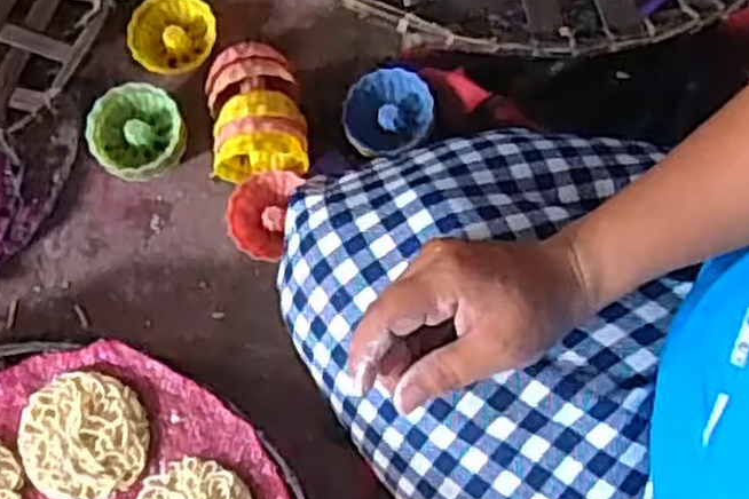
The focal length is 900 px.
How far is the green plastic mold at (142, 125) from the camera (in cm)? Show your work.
Endpoints: (84, 131), (187, 131)
Actual size ≈ 7.1 cm
Size in the image = 187 - 84 = 103 px
Depth = focal length · actual size / size in the image = 900 · 7.1 / 103 = 62.0 cm
